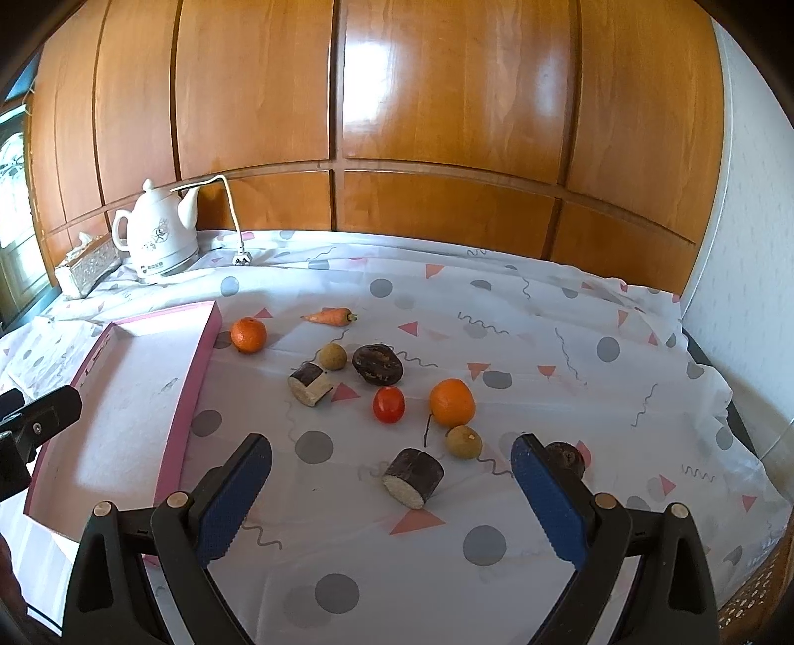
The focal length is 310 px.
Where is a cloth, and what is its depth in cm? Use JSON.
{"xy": [546, 347], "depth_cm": 33.6}
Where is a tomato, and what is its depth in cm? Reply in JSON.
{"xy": [388, 405], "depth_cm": 23.9}
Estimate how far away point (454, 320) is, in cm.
37.2
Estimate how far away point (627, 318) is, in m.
0.363
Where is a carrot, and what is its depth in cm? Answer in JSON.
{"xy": [329, 316], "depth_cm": 34.2}
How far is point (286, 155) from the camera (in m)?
0.436
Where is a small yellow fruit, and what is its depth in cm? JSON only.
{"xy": [464, 441], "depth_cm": 21.4}
